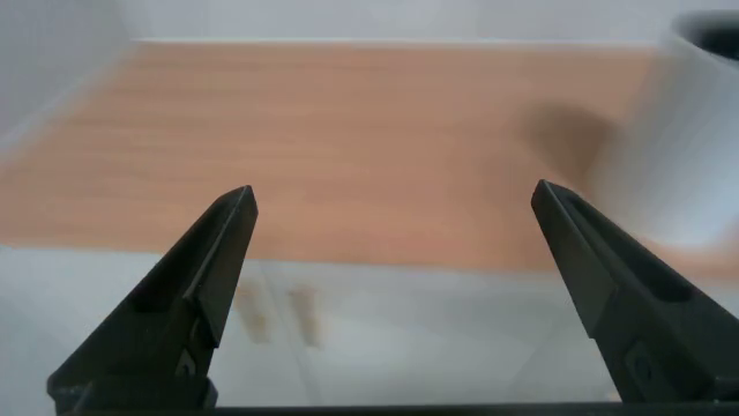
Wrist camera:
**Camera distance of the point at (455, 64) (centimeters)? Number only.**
79.6

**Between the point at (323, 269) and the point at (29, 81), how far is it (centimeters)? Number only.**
62.0

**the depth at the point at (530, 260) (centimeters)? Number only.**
43.5

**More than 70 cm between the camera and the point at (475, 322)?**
Nope.

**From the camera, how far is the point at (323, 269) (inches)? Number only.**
17.3

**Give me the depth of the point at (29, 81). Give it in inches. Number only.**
24.5

